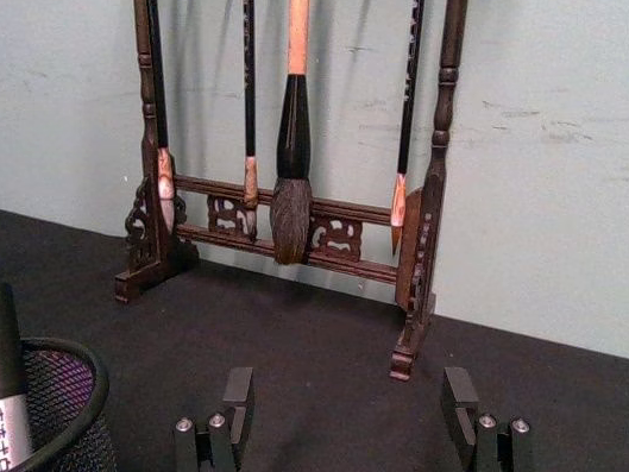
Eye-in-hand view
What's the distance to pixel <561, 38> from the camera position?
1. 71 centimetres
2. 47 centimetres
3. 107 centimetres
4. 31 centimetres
4.
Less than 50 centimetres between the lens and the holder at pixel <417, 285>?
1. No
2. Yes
2.
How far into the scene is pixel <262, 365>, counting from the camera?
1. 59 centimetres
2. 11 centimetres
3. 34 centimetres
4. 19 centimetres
3.
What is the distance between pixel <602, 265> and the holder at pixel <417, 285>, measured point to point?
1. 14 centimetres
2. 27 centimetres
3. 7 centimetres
1.
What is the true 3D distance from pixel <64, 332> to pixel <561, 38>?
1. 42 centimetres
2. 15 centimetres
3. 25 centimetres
1.
